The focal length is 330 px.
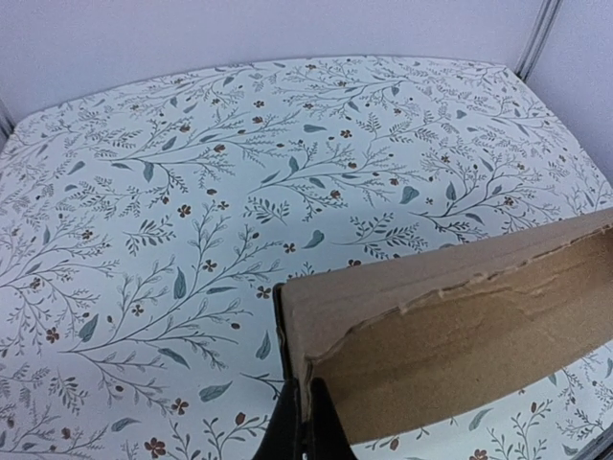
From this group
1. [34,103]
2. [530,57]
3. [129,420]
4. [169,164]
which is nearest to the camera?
[129,420]

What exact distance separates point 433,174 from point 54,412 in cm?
51.5

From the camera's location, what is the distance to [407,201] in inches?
14.64

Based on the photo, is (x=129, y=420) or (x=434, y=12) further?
(x=434, y=12)

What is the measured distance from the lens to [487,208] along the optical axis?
1.219ft

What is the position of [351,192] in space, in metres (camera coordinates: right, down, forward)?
(0.057, -0.039, 0.377)

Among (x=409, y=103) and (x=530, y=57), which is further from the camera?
(x=530, y=57)

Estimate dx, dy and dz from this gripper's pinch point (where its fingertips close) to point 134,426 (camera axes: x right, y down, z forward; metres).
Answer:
(-0.150, 0.126, 0.132)

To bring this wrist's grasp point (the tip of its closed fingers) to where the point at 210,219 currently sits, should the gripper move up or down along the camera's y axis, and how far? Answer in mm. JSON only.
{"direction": "up", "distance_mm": 59}

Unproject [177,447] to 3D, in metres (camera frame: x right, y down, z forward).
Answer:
(-0.107, 0.188, 0.220)

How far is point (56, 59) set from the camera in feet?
1.396

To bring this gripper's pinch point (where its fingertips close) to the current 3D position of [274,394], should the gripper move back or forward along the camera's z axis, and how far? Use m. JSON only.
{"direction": "forward", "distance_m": 0.160}

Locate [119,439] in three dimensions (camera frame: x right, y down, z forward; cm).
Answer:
(-16.4, 19.1, 21.6)

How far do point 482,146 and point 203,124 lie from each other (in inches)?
16.46

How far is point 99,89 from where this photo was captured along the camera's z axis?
0.505m

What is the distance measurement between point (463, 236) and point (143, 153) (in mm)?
426

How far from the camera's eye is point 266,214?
1.170 feet

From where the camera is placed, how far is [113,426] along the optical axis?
22.2 cm

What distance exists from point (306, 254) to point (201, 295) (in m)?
0.113

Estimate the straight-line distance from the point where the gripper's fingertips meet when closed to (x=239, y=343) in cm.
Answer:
20.0

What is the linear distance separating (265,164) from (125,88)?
1.147 feet

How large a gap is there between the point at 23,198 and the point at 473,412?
62.3 cm

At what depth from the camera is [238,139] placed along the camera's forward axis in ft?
1.390

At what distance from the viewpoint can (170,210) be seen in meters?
0.356

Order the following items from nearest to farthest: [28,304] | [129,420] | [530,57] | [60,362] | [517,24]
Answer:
1. [129,420]
2. [60,362]
3. [28,304]
4. [517,24]
5. [530,57]

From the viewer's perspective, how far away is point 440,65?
57.8 cm

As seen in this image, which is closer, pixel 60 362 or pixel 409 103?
pixel 60 362
